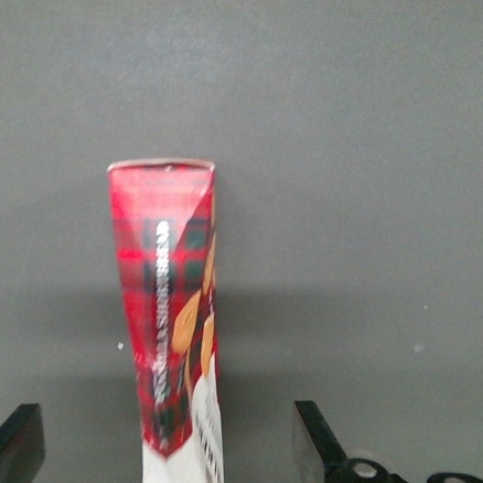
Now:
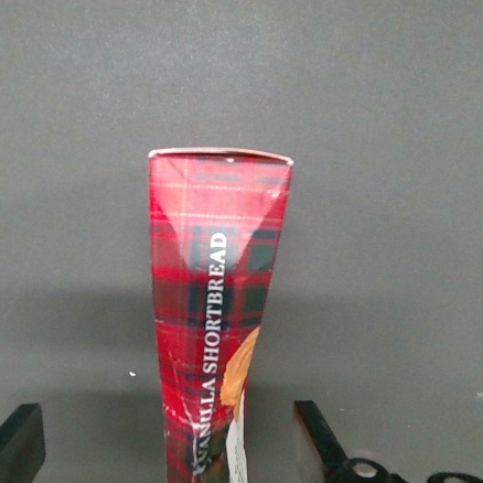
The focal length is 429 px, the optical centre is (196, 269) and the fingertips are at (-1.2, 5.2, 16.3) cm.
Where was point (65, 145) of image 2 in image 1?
[52, 156]
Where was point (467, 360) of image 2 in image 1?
[403, 319]
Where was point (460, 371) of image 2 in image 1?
[398, 330]
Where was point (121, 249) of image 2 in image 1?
[103, 241]
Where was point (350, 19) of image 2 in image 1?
[281, 39]
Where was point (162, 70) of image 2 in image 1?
[128, 90]
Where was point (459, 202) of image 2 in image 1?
[385, 186]
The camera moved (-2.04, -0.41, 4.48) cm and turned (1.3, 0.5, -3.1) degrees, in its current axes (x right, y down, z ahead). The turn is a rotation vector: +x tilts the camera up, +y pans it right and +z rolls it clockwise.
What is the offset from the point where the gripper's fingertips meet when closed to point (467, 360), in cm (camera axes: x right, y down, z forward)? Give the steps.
Same point in image 1: (403, 319)
Lens distortion: small
Without the rotation = (403, 319) rotated by (-1.3, -0.5, 3.1) degrees = (396, 340)
Disparity in x = 396 - 467 = -71 px
Pixels from centre = 396 - 196 = 200 px
Depth = (focal length × move right - pixels from centre × move ahead) / disparity = (429 × (-2.04) - 200 × 4.48) / (-71) = (-875.16 - 896) / (-71) = -1771.16 / (-71) = 24.9 cm
Right of the camera ≈ 15.9 cm
Down from the camera ≈ 5.3 cm
From the fingertips = (right, down, depth) - fingertips = (15.9, 5.3, 24.9) - (-1.2, 5.2, 16.3) = (17.1, 0.1, 8.6) cm
Would closing now pinch that exact spot? no
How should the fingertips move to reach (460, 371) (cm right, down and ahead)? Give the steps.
Same point in image 1: (398, 330)
Lens distortion: small
Without the rotation = (398, 330) rotated by (-1.3, -0.5, 3.1) degrees = (390, 350)
Disparity in x = 390 - 460 = -70 px
Pixels from centre = 390 - 196 = 194 px
Depth = (focal length × move right - pixels from centre × move ahead) / disparity = (429 × (-2.04) - 194 × 4.48) / (-70) = (-875.16 - 869.12) / (-70) = -1744.28 / (-70) = 24.9 cm
Right of the camera ≈ 15.5 cm
Down from the camera ≈ 6.0 cm
From the fingertips = (right, down, depth) - fingertips = (15.5, 6.0, 24.9) - (-1.2, 5.2, 16.3) = (16.7, 0.8, 8.6) cm
Would closing now pinch that exact spot? no
